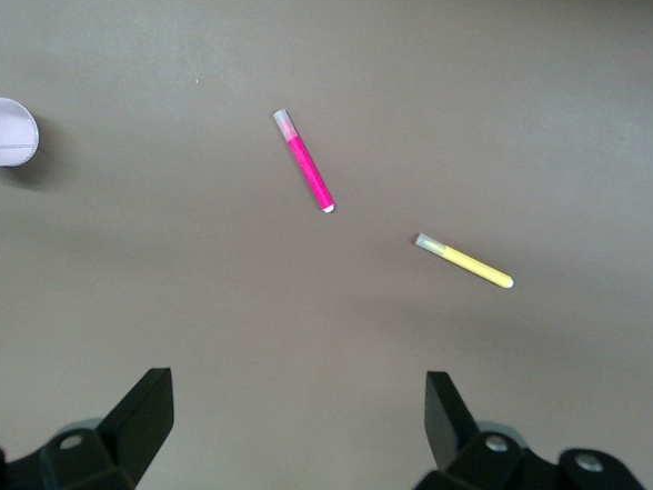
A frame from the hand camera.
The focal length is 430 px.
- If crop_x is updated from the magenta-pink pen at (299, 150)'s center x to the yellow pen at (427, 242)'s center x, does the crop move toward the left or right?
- right
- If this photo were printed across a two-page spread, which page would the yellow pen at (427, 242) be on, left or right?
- right
